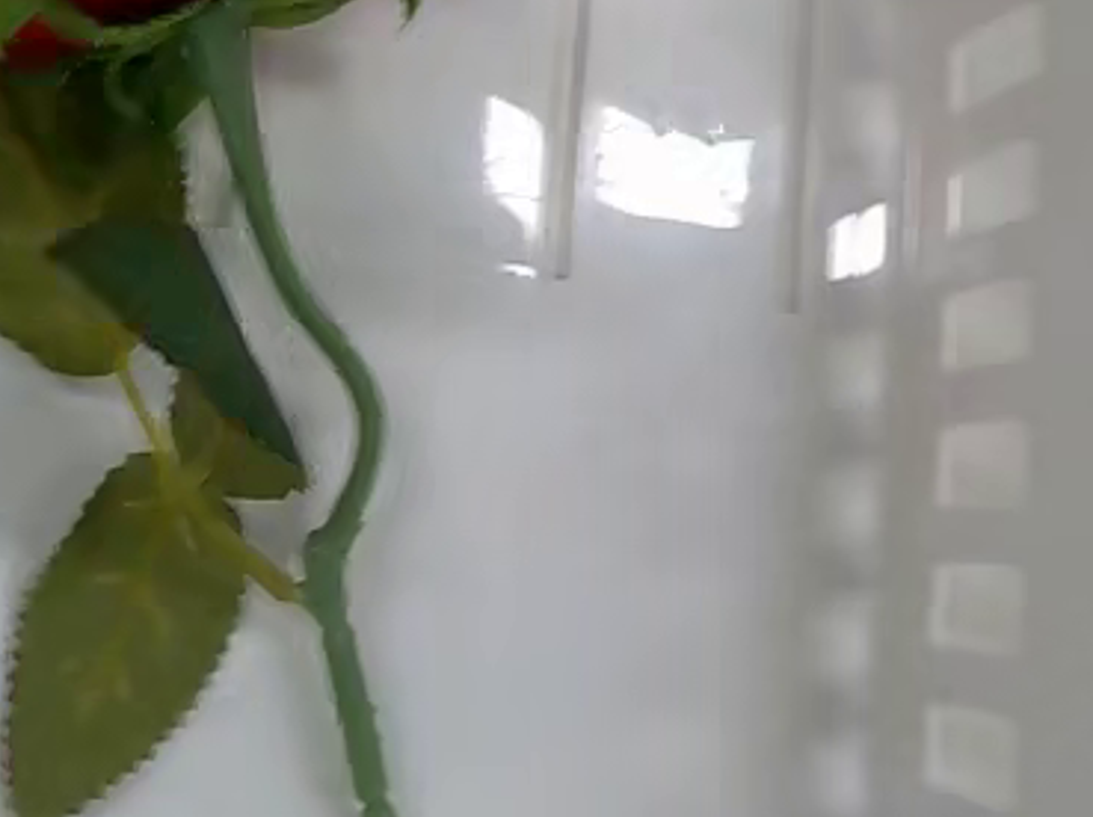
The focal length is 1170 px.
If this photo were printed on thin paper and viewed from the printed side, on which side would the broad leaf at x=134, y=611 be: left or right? Left
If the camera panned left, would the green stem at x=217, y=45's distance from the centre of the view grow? No
